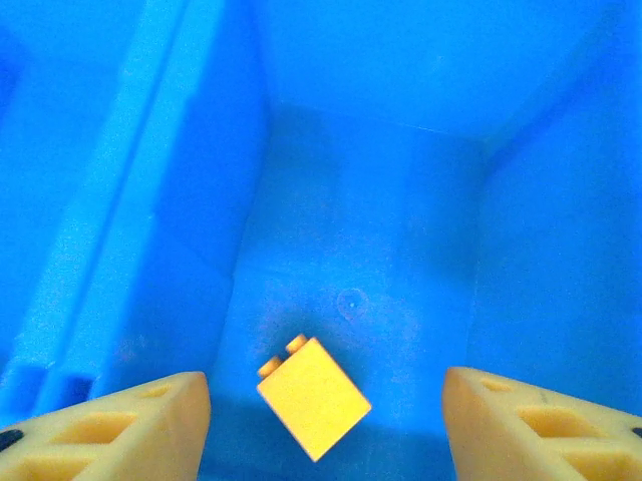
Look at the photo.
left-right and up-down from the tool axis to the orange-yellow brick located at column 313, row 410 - 0.5 cm to the left and 6.0 cm down
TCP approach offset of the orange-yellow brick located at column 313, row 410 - 4.7 cm
